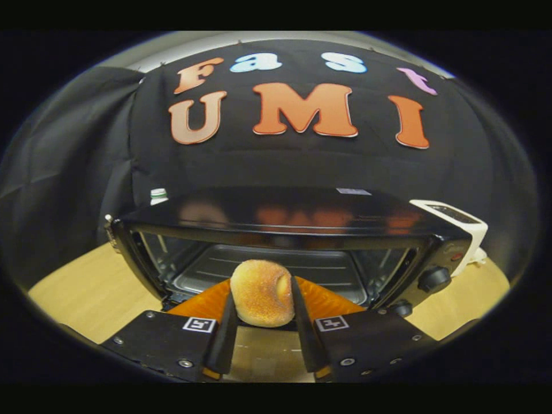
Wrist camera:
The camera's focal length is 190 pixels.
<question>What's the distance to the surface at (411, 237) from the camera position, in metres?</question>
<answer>It's about 0.111m away.</answer>
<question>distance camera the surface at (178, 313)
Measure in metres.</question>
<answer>I'd say 0.078m.</answer>
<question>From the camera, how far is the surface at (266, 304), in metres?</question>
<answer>It's about 0.114m away.</answer>
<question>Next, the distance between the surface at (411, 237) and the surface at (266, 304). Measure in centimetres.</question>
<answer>Around 11.9cm, point to point.</answer>
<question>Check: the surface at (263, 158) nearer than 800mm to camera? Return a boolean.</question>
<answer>true</answer>
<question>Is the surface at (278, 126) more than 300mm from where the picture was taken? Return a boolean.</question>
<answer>true</answer>
